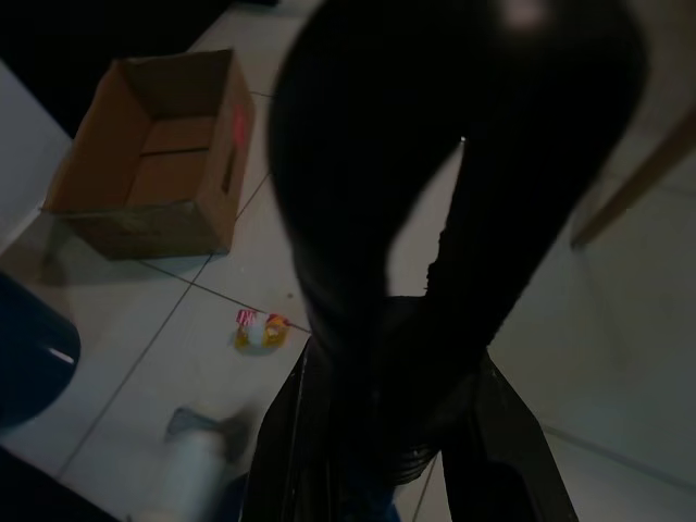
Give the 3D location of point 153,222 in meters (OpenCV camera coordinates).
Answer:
(-0.369, -0.069, 0.838)

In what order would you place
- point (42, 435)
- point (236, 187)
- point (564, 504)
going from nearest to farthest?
point (564, 504) → point (42, 435) → point (236, 187)

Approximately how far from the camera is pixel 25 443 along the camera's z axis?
797 mm

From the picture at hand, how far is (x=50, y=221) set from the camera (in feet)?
3.172

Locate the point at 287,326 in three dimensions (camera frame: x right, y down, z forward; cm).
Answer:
(-10.9, 12.5, 80.7)

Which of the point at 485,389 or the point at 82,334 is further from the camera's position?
the point at 82,334

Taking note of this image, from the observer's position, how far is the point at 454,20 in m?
0.046

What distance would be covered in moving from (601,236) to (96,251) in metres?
1.076

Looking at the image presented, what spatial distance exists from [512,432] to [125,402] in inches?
35.01

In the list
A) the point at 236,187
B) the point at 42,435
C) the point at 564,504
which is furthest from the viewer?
the point at 236,187

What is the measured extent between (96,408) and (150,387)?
10.6cm

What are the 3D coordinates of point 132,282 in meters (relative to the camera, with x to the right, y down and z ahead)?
(-0.455, 0.050, 0.928)

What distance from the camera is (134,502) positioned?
723 millimetres

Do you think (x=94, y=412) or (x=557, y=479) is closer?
(x=557, y=479)

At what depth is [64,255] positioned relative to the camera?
3.216 feet

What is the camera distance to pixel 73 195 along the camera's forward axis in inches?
34.22

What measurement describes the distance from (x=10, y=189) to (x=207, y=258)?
40.5 cm

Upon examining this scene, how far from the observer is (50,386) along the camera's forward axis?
2.644 feet

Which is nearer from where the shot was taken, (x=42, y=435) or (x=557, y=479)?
(x=557, y=479)

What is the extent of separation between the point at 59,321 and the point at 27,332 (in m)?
0.080

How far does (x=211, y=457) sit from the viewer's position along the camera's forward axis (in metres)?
0.740

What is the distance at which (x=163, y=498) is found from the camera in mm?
719

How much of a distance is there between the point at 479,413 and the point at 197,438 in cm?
79.5
